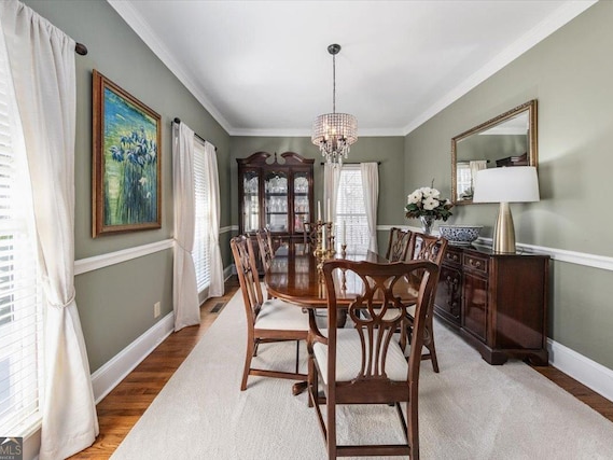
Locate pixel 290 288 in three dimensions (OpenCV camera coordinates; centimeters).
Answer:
(-10, 33, 170)

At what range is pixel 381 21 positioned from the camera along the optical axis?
233 cm

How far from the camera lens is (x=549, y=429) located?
163cm

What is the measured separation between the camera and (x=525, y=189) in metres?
2.27

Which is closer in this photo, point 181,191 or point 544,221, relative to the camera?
point 544,221

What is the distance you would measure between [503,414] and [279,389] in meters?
1.33

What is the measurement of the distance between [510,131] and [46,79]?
340 cm

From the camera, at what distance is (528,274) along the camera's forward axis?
2337 millimetres

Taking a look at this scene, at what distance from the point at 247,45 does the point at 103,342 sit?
260cm

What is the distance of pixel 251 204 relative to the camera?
5.12m

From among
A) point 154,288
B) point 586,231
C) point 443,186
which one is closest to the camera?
point 586,231

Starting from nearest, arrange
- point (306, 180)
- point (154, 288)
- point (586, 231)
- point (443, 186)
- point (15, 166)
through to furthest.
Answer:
1. point (15, 166)
2. point (586, 231)
3. point (154, 288)
4. point (443, 186)
5. point (306, 180)

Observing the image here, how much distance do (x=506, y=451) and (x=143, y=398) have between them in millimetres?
2047

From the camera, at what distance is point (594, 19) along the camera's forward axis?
202 centimetres

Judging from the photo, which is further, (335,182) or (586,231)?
(335,182)

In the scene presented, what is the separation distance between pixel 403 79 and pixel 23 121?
3.40m

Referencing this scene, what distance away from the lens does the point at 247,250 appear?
2.15 meters

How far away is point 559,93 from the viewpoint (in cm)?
229

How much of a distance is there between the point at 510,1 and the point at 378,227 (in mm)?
3672

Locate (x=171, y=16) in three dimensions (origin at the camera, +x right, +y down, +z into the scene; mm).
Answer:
(-1021, -1613, 2216)

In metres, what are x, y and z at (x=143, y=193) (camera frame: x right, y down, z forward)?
(-1.32, -0.30, 2.37)

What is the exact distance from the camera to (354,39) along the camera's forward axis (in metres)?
2.57
